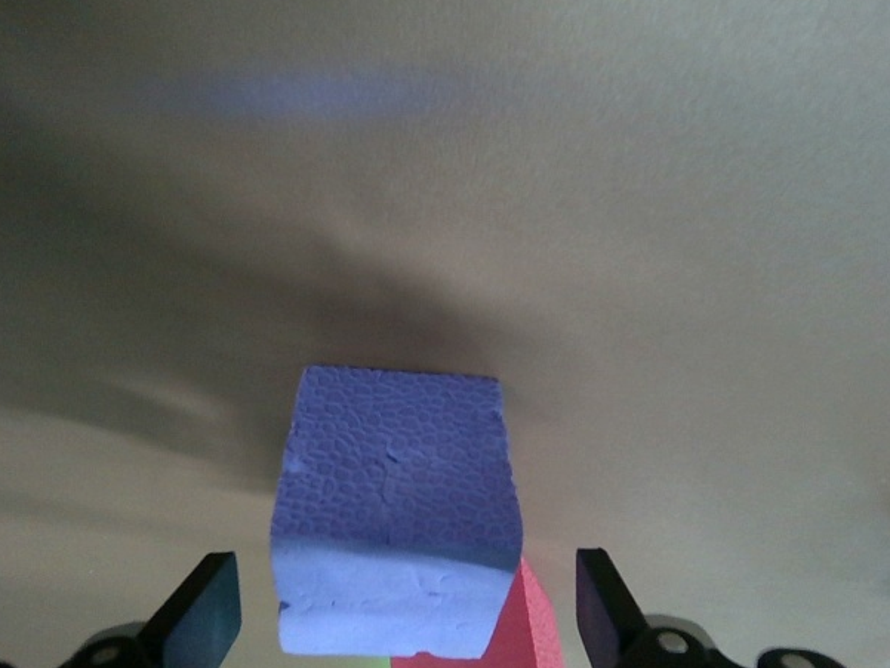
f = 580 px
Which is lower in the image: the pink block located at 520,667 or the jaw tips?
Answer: The pink block located at 520,667.
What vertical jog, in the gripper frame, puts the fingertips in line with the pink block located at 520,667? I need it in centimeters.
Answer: Down 6.0 centimeters.
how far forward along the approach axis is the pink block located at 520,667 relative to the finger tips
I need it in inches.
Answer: Roughly 1.4 inches.
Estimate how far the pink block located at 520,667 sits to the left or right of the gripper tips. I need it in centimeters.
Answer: Right 3.8 centimeters.
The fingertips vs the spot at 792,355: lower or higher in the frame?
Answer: Lower.
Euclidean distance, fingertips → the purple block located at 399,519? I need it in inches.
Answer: Roughly 1.3 inches.
